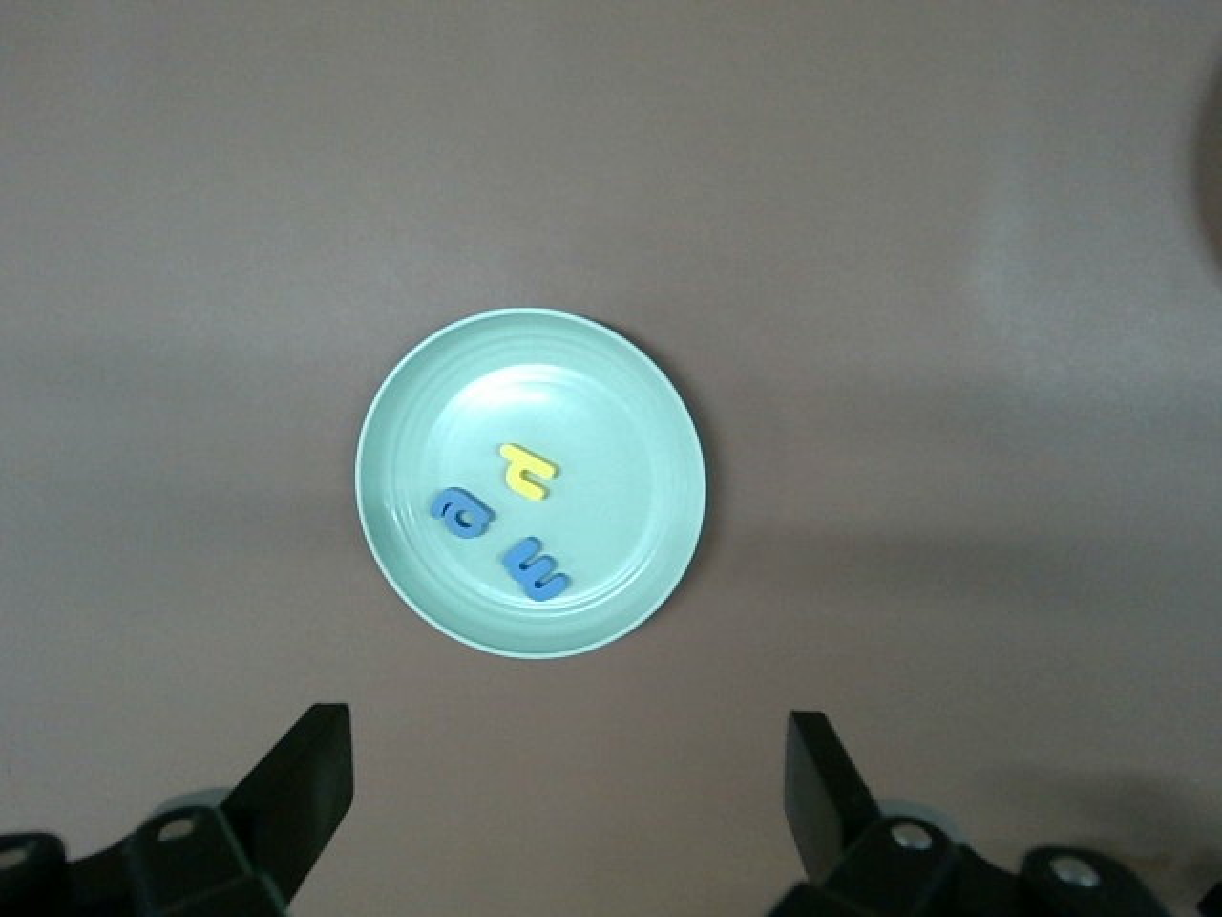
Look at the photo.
30cm of clearance, enough for the green plate? Write 1 for yes and 0 for no. 1
If I'm looking through this camera, how far away is the green plate? 43cm.
